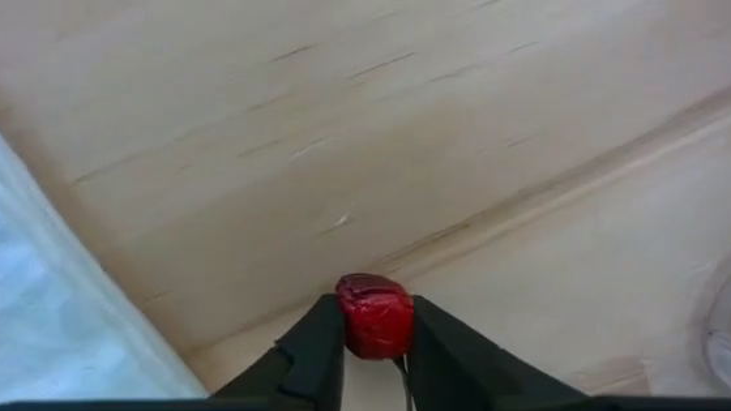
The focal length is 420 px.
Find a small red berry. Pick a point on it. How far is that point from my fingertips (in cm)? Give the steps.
Where the fingertips would meet: pixel (373, 312), depth ≈ 11.0 cm
Small red berry: pixel (375, 300), depth ≈ 9.5 cm
Forward = object depth - fingertip depth = 9.5 - 11.0 = -1.5 cm
Right of the fingertips ≈ -0.1 cm
Down from the fingertips ≈ -0.5 cm
Distance = √(forward² + right² + down²) = √((-1.5)² + (-0.1)² + (-0.5)²) = 1.6 cm
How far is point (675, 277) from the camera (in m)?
0.116
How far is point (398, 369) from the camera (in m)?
0.117
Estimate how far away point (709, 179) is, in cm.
10.9
